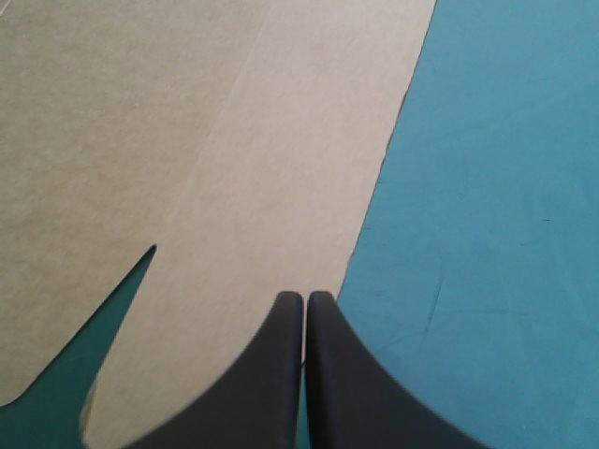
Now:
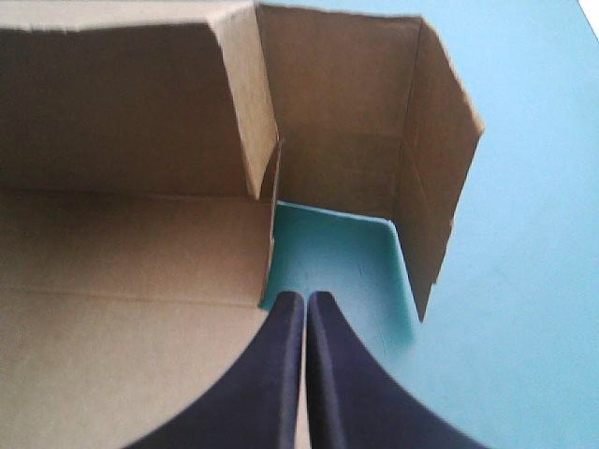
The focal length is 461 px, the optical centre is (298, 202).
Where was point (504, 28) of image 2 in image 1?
out of view
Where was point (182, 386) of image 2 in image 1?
[192, 197]
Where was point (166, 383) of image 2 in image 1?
[171, 192]
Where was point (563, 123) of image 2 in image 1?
out of view
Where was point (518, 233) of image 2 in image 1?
out of view
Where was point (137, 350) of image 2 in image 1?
[135, 153]
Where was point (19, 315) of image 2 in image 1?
out of view
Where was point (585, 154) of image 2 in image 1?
out of view
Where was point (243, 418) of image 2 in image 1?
on the gripper
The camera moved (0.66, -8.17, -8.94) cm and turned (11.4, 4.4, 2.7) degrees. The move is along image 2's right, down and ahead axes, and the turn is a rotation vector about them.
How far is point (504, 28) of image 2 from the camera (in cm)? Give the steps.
Same point in image 1: out of view, so can't triangulate
Depth ~ 54.2 cm
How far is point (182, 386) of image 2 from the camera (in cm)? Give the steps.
Same point in image 1: (192, 197)
Lens distortion: small
With the camera's turn undone = (192, 197) rotated by (-11.4, -4.4, -2.7) degrees = (154, 297)
Parallax in y = 297 - 386 = -89 px
Pixels from centre = 297 - 202 = 95 px
Depth = (focal length * move down - pixels from centre * move ahead) / parallax = (461 * (-8.17) - 95 * (-8.94)) / (-89) = (-3766.37 - (-849.3)) / (-89) = -2917.07 / (-89) = 32.8 cm
